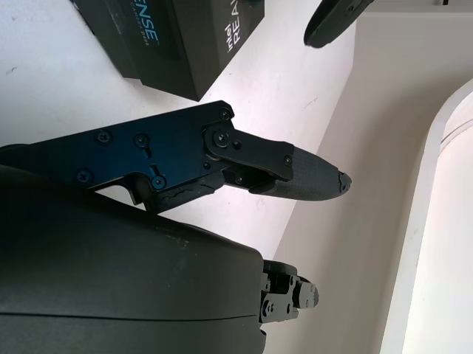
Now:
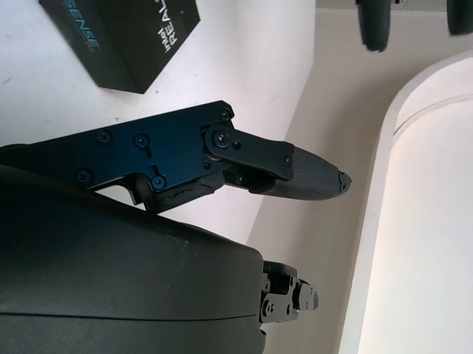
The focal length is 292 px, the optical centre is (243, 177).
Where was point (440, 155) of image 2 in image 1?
out of view
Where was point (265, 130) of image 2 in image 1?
[300, 135]
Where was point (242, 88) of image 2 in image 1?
[279, 89]
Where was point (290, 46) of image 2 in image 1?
[331, 46]
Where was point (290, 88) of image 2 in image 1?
[328, 90]
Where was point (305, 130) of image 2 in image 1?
[341, 136]
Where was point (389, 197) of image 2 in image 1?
[432, 212]
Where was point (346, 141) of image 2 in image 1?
[385, 149]
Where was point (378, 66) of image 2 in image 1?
[424, 69]
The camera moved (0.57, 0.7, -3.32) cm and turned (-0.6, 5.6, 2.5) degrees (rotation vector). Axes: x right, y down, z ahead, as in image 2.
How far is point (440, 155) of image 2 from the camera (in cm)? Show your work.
Same point in image 1: out of view, so can't triangulate
Depth by eye: about 94.9 cm
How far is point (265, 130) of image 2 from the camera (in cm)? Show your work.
Same point in image 1: (300, 135)
Lens distortion: small
Without the rotation = (300, 135) rotated by (0.6, -5.6, -2.5) degrees = (269, 131)
Disparity in x = 269 - 265 = 4 px, too small to triangulate
Depth by eye: about 60.5 cm
